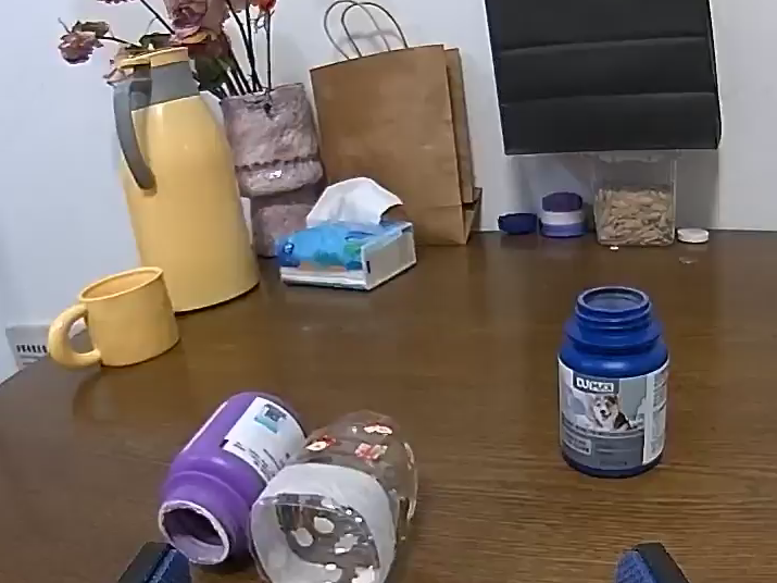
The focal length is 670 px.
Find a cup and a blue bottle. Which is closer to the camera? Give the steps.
Cup: pixel (127, 310), depth ≈ 61.9 cm
Blue bottle: pixel (610, 354), depth ≈ 34.5 cm
Depths: 34.5 < 61.9
Closer: blue bottle
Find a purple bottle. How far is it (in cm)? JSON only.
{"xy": [224, 467], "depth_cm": 33.2}
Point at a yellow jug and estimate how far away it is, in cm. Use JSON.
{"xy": [182, 191], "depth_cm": 70.6}
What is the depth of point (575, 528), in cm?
33.8
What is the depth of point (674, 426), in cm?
41.0
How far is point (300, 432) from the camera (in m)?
0.391
